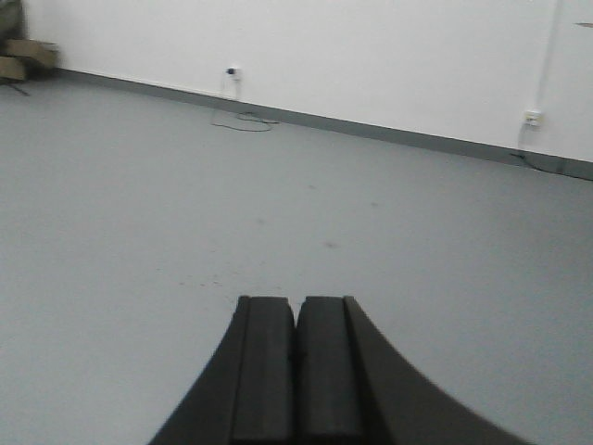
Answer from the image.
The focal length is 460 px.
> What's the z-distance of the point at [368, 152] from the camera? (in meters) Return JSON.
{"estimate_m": 3.00}
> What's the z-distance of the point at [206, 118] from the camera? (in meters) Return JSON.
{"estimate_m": 3.57}
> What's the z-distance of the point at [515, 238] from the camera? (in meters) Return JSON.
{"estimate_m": 2.06}
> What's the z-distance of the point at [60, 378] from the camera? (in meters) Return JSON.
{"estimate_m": 1.24}
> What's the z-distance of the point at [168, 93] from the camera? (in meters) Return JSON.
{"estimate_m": 4.03}
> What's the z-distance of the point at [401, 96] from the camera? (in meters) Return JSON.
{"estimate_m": 3.11}
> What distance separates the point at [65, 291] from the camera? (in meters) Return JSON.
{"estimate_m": 1.58}
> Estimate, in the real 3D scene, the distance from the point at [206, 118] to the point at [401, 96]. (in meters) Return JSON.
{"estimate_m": 1.47}
